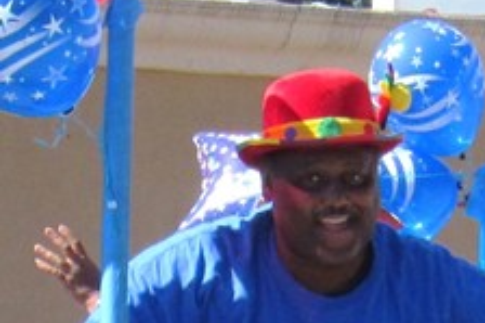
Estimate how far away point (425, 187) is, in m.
8.88
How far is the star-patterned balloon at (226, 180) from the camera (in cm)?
804.5
